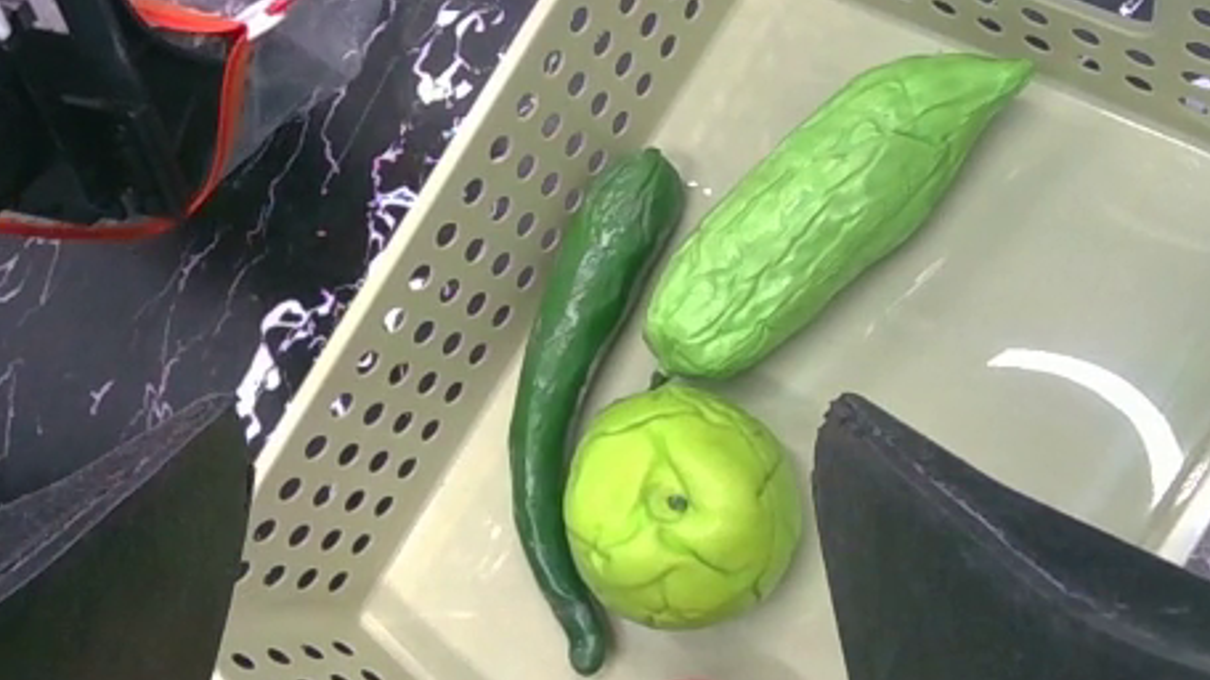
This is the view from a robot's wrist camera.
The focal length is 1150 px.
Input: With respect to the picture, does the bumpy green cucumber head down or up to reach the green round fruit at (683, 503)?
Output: Down
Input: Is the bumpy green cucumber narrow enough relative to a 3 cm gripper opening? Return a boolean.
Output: False
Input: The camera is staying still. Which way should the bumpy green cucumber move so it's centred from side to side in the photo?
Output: Left
